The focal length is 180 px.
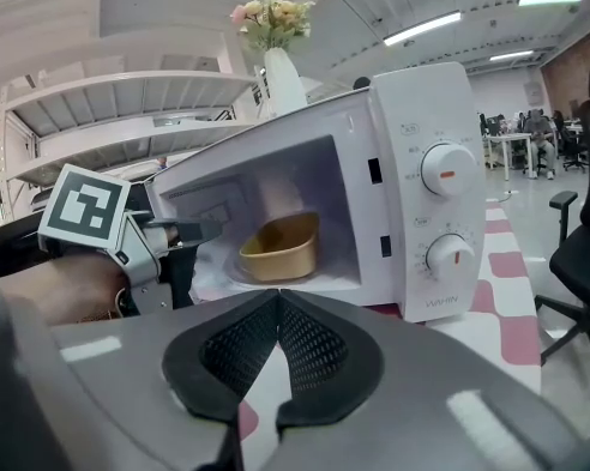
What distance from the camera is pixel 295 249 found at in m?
0.229

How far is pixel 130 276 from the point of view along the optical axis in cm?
11.1

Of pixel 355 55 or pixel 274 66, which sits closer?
pixel 274 66

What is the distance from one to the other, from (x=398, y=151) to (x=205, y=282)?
342 millimetres

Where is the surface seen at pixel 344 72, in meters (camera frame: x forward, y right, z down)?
(2.852, 1.133, -3.380)

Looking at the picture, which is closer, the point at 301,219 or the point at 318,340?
the point at 318,340

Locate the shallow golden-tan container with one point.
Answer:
[281,248]

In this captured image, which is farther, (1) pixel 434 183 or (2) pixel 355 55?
(2) pixel 355 55

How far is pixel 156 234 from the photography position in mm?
146

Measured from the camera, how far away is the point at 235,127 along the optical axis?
3.902 feet

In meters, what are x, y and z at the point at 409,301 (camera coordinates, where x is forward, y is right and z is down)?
(0.167, 0.114, 0.069)

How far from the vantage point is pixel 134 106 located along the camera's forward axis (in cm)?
87.2

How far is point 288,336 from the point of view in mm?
100

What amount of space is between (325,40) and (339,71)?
1.202 meters

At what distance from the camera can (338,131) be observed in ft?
0.477

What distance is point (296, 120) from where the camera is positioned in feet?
0.492

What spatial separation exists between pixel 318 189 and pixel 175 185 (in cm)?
30.9

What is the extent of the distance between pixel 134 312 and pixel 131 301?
0.013 metres
